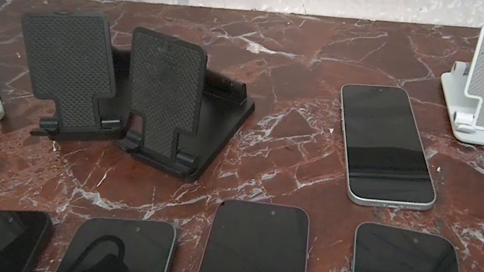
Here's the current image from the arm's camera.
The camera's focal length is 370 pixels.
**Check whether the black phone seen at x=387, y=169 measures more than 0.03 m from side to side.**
yep

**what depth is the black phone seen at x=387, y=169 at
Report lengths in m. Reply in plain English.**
Along the camera's viewing axis, the black phone seen at x=387, y=169 is 0.32 m out.

